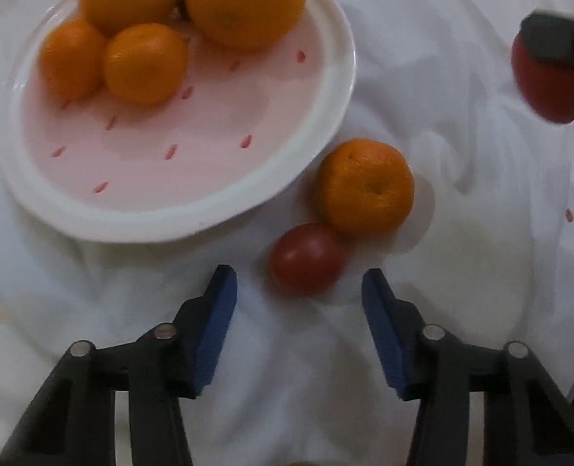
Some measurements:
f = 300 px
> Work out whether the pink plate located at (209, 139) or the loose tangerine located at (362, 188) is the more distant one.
the pink plate
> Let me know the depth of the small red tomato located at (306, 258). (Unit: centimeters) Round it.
12 cm
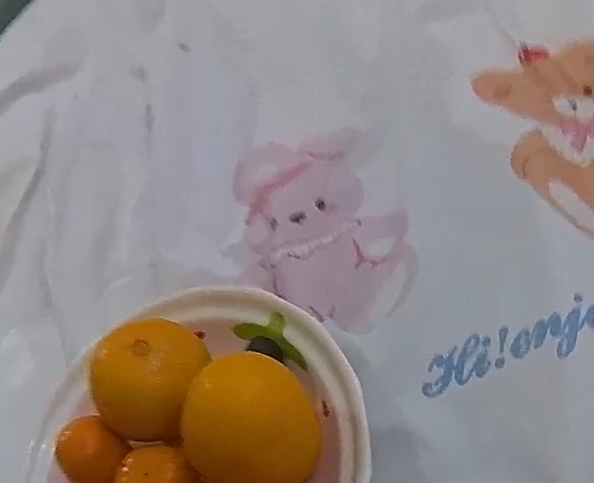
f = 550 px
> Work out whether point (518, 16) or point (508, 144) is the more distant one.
point (518, 16)
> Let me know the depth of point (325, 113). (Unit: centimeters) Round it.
35 cm
